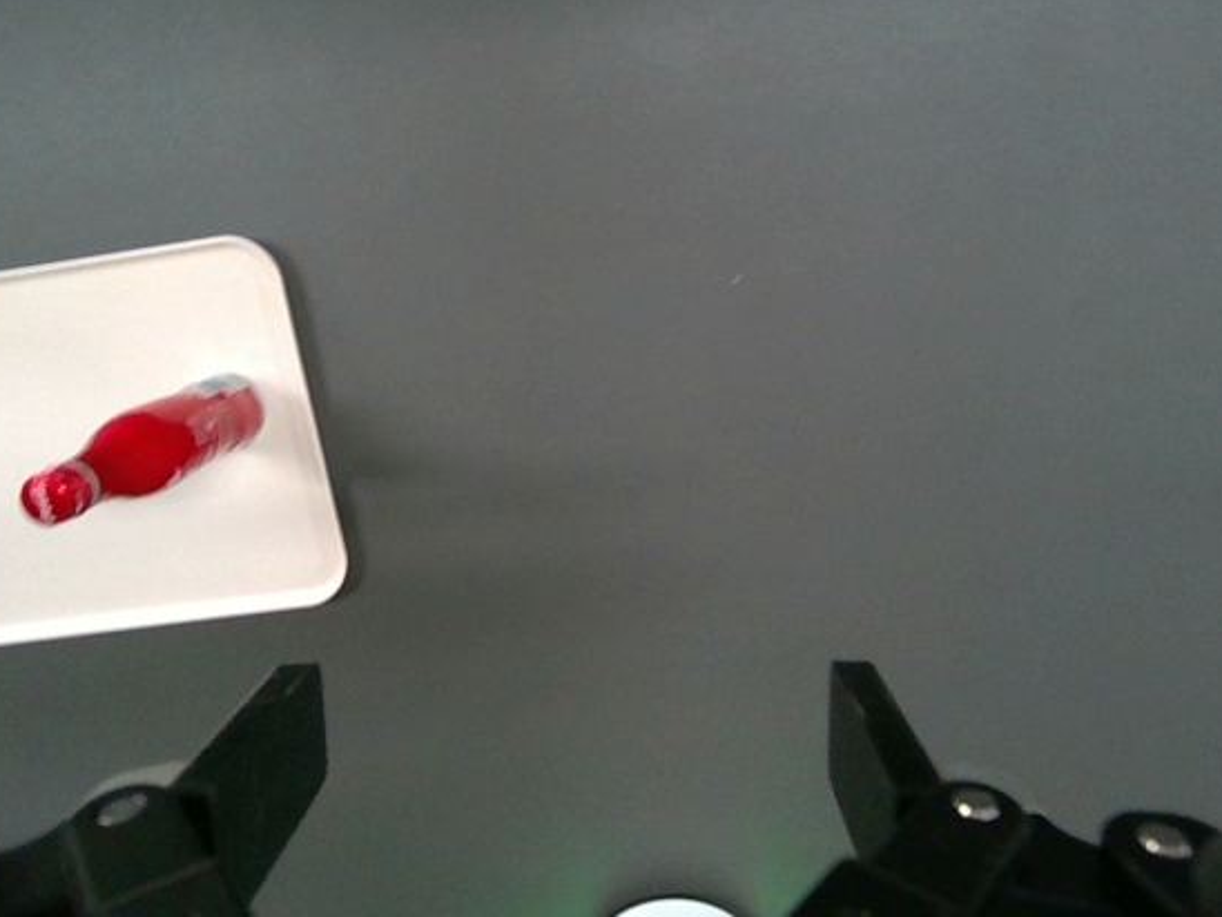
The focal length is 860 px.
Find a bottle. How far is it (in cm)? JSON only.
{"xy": [168, 438], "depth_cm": 49.3}
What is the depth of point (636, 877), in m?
0.67
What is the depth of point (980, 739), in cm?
63.8
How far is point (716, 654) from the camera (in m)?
0.63
